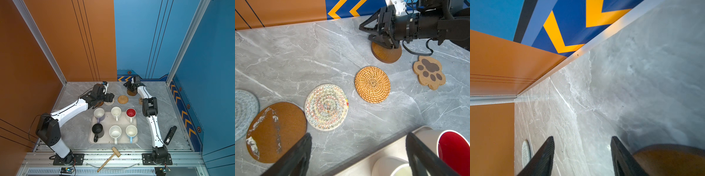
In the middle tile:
### how far to the paw-shaped coaster seen at (x=428, y=73) from the fingertips
a) 37 cm
b) 19 cm
c) 72 cm
d) 10 cm
a

### how far to the scuffed brown disc seen at (x=275, y=131) from the fingertips
a) 5 cm
b) 11 cm
c) 23 cm
c

### how far to the tan rattan round seen at (x=372, y=84) from the fingertips
a) 8 cm
b) 5 cm
c) 13 cm
d) 23 cm
d

### how far to the whitish zigzag-stitched round seen at (x=326, y=107) from the fingertips
a) 12 cm
b) 19 cm
b

